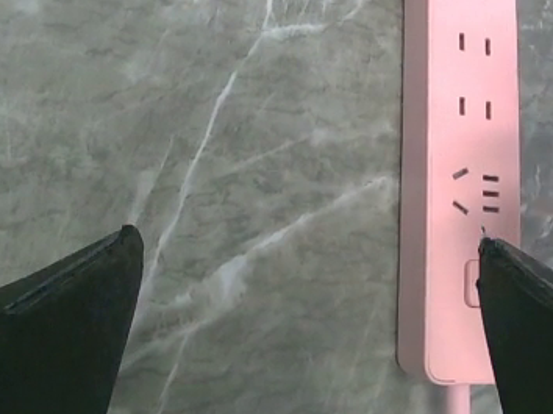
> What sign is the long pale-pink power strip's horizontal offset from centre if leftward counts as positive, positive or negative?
Negative.
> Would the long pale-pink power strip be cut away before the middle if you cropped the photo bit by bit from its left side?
No.
